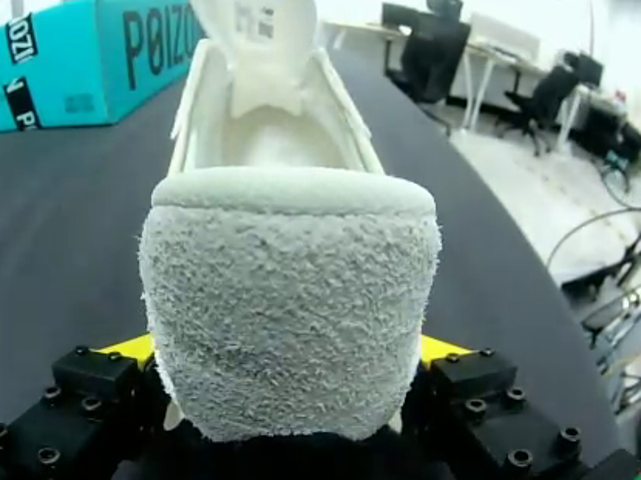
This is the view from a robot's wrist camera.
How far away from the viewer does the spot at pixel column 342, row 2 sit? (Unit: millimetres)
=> Approx. 2376 mm
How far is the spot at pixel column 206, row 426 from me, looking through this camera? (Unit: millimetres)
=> Approx. 65 mm
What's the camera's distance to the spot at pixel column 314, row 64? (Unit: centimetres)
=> Approx. 12.8 cm
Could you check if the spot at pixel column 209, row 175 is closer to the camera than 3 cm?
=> No
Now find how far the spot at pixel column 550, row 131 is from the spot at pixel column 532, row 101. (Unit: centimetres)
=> Approx. 89.9 cm
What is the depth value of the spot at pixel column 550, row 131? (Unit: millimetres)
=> Approx. 2860 mm
